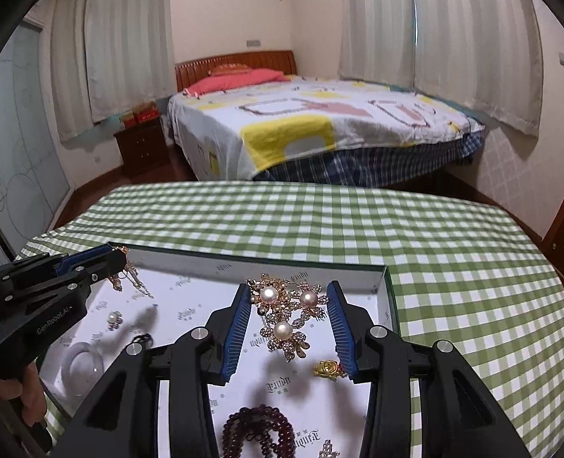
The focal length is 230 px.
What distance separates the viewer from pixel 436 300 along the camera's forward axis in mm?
184

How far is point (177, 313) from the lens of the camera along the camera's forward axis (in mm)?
199

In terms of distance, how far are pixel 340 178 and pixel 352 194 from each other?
0.580 ft

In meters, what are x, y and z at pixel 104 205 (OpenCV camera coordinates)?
(-0.439, -0.061, 0.437)

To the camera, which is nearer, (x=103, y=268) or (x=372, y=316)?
(x=103, y=268)

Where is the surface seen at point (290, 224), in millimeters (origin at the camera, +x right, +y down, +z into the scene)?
(12, -6, 316)

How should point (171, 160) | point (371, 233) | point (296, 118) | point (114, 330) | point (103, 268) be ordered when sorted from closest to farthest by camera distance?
point (103, 268)
point (114, 330)
point (371, 233)
point (296, 118)
point (171, 160)

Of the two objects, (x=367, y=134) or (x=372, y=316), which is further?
(x=367, y=134)

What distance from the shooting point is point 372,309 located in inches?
7.36

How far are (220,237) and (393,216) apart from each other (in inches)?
9.95

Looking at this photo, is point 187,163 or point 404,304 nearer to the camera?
point 404,304

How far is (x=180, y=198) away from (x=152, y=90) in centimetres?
210.1

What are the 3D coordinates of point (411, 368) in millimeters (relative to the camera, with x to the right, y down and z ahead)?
(45, 49, 60)

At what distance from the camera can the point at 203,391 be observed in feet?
0.17

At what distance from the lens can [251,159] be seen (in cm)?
42.3

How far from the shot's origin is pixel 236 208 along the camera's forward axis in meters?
0.36

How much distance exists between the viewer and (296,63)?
2.23 metres

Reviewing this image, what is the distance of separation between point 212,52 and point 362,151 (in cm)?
232.5

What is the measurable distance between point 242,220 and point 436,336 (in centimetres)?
28.9

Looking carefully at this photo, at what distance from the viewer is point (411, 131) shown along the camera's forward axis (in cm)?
63.9

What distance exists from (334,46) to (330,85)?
849 mm

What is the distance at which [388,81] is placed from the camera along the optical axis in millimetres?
1310

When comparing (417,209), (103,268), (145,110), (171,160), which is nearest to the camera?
(103,268)
